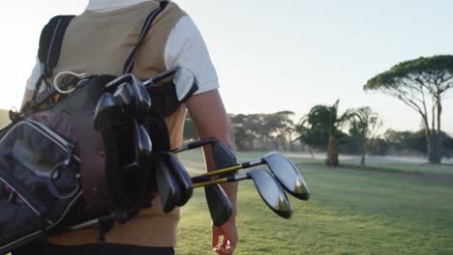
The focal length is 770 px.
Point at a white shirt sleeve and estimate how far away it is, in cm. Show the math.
Position in the image: (191, 54)
Edges: (175, 25), (210, 89)
Span in the image = √((210 − 175)² + (89 − 25)²) = 73 px
Actual span ≈ 17.4 cm
Depth = focal length × actual span ÷ span in the image = 770 × 17.4 ÷ 73 = 183.5 cm
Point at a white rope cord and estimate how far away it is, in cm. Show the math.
Position in the image: (67, 74)
Edges: (53, 86), (84, 72)
Span in the image = √((84 − 53)² + (86 − 72)²) = 34 px
Actual span ≈ 8.2 cm
Depth = focal length × actual span ÷ span in the image = 770 × 8.2 ÷ 34 = 185.7 cm
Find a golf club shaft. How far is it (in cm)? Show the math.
Position in the image: (222, 180)
Edges: (194, 185), (248, 176)
Span in the image = √((248 − 194)² + (185 − 176)²) = 55 px
Actual span ≈ 12.1 cm
Depth = focal length × actual span ÷ span in the image = 770 × 12.1 ÷ 55 = 169.4 cm
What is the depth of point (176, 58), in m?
1.841
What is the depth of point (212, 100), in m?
1.857
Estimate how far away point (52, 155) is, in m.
1.726
